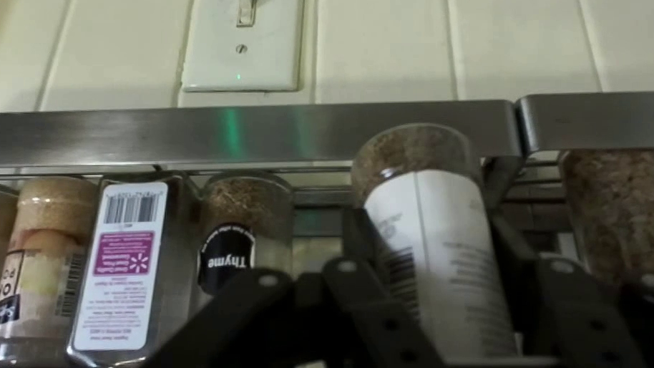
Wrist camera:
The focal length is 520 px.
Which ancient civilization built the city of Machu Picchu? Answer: The Inca built Machu Picchu in the 15th century.
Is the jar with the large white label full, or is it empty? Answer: Not empty; brown contents are visible
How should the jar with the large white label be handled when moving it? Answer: Grip it gently but firmly
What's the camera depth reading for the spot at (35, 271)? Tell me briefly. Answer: I'd say 0.220 m.
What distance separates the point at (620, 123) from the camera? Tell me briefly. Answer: Depth: 0.193 m.
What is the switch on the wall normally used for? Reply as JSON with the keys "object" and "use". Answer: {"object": "wall switch", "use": "turning a light on or off"}
